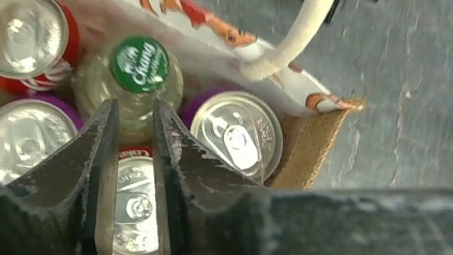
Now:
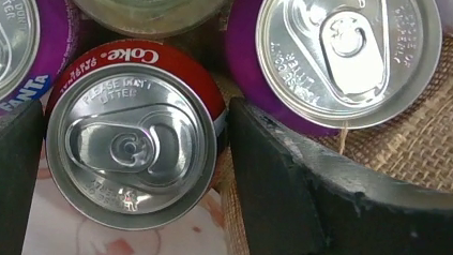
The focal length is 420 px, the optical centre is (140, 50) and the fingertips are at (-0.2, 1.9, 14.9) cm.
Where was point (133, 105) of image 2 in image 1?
[138, 181]
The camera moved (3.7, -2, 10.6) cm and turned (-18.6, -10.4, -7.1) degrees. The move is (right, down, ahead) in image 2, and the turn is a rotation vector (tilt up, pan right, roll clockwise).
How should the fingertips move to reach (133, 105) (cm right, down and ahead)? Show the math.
In image 1: (138, 181)
Lens distortion: small
With the camera's turn undone = (138, 181) rotated by (18.6, 10.4, 7.1) degrees = (206, 45)
Shift in x = 206 − 133 = 73 px
Pixels from centre = 206 − 140 = 66 px
Depth = (focal length × move right − pixels from centre × move ahead) ÷ shift = (420 × 3.7 − 66 × 10.6) ÷ 73 = (1554 − 699.6) ÷ 73 = 854.4 ÷ 73 = 11.7 cm
Right of the camera = (x − centre x) × depth ÷ focal length = (133 − 140) × 11.7 ÷ 420 = -0.2 cm
Down from the camera = (y − centre y) × depth ÷ focal length = (105 − 50) × 11.7 ÷ 420 = 1.5 cm
Offset = (right, down, depth) − fingertips = (-0.2, 1.5, 11.7) − (-0.2, 1.9, 14.9) = (0.0, -0.4, -3.2) cm
Is that point where the fingertips would close? no
